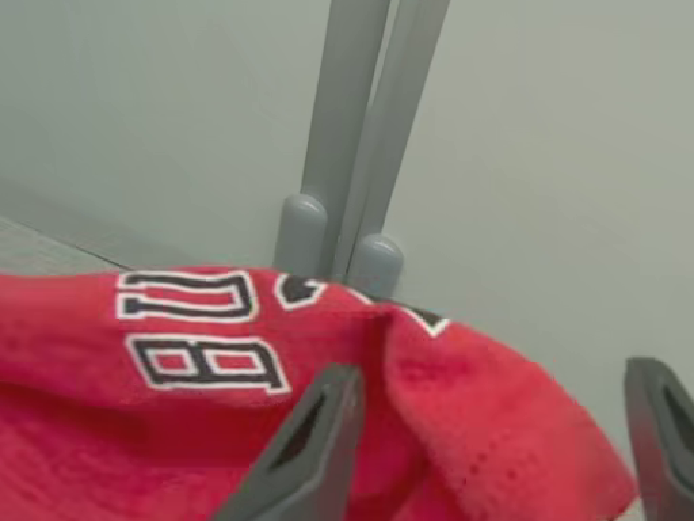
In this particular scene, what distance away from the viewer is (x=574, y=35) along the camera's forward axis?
417 millimetres

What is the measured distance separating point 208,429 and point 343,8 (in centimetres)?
40.0

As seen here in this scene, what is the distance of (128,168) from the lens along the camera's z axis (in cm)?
62.7

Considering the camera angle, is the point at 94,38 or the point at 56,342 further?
the point at 94,38

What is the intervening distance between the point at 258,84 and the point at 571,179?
0.246m

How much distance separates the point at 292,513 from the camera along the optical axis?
0.273ft

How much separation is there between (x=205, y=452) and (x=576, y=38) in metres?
0.372

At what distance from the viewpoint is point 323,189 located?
1.843 feet

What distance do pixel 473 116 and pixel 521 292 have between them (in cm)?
14.7

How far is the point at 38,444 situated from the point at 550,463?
106 mm

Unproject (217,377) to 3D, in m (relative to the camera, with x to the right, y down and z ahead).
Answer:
(-0.024, 0.022, 0.129)

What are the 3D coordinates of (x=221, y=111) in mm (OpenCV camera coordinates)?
(-95, -115, 562)

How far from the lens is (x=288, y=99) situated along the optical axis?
20.95 inches

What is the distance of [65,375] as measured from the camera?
0.136m

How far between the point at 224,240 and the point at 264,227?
0.047m

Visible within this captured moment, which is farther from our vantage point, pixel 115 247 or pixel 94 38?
pixel 115 247

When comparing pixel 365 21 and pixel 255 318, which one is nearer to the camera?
pixel 255 318

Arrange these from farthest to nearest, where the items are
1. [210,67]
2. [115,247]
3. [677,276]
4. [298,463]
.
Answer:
[115,247], [210,67], [677,276], [298,463]

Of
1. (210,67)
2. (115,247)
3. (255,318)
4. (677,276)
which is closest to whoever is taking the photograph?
(255,318)

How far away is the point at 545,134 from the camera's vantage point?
17.93 inches

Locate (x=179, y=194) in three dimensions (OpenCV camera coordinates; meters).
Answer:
(-0.141, -0.055, 0.621)

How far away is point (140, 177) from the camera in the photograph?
2.052 ft

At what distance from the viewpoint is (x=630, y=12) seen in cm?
39.6
